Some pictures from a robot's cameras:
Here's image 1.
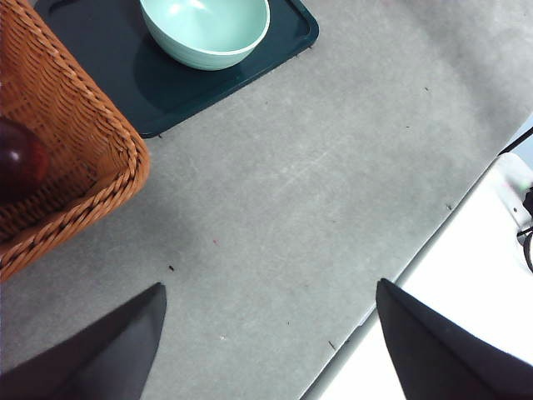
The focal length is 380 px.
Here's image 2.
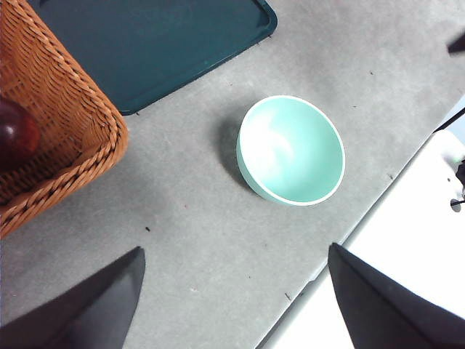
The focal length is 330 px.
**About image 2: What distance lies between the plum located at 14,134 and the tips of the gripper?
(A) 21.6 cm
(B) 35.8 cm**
A

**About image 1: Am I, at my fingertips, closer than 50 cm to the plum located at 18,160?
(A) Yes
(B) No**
A

